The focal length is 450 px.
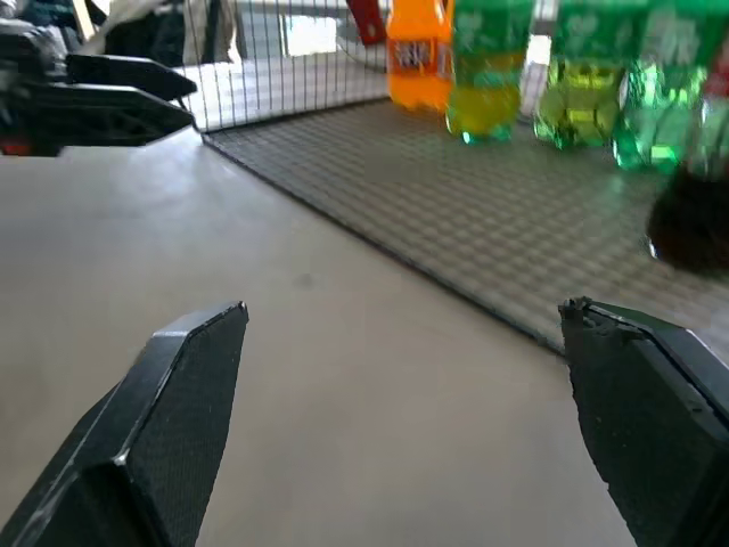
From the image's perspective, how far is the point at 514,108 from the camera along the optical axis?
352mm

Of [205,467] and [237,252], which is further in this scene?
[237,252]

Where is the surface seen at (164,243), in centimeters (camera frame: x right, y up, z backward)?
(-10.3, 1.6, -23.8)

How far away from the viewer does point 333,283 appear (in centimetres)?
20.7

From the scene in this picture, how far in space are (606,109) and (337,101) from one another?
24.9 cm

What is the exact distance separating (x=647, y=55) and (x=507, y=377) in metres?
0.24

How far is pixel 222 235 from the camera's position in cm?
24.5

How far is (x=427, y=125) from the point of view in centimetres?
39.0

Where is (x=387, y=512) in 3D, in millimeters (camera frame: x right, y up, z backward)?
(8, -63, -118)

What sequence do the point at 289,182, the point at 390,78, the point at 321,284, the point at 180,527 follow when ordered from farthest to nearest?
the point at 390,78, the point at 289,182, the point at 321,284, the point at 180,527

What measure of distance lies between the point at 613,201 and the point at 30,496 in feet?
0.98

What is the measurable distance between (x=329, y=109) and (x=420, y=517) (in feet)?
1.28

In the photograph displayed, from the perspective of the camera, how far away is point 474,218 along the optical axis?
0.832 ft

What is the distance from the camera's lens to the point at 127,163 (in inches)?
13.17

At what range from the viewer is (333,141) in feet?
1.19

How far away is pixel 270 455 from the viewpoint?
0.13m

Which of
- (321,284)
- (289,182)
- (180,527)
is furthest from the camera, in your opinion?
(289,182)

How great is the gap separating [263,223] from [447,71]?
24.6 centimetres

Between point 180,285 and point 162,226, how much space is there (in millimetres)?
62

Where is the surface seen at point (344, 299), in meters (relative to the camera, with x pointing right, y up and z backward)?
(-0.006, -0.011, -0.197)

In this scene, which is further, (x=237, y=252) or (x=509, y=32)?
(x=509, y=32)

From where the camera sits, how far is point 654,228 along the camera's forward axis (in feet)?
0.72

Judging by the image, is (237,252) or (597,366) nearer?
(597,366)
